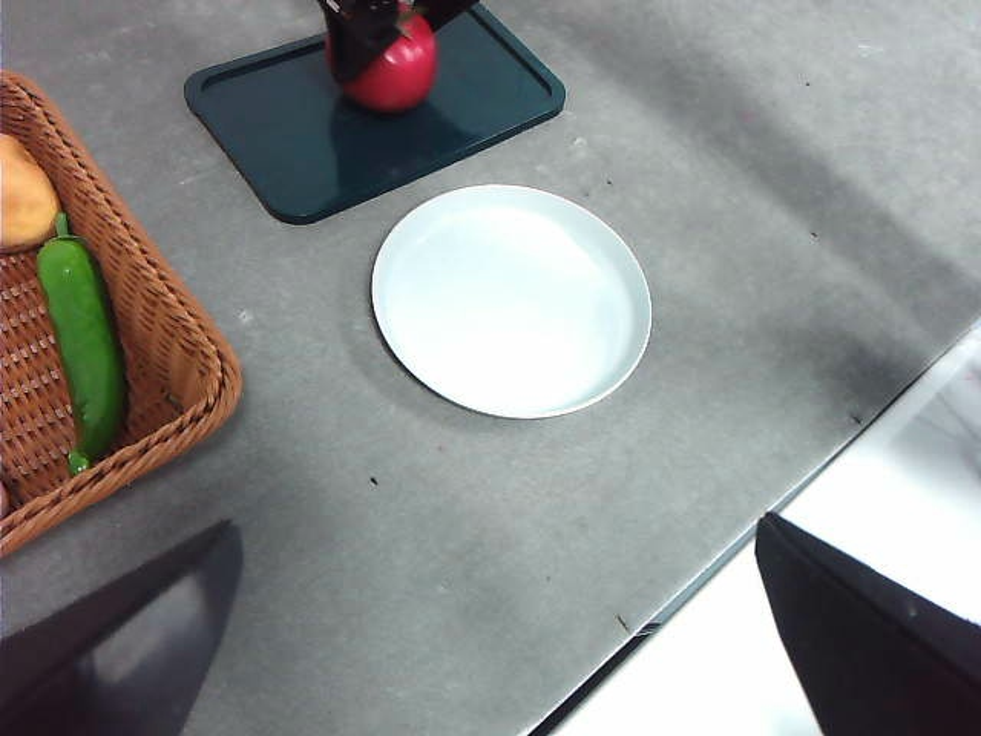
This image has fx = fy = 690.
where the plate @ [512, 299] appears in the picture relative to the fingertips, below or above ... above
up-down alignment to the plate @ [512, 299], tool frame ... 2.0 inches down
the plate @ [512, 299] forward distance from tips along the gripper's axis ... 13.9 inches
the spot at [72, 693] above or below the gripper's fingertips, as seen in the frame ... below
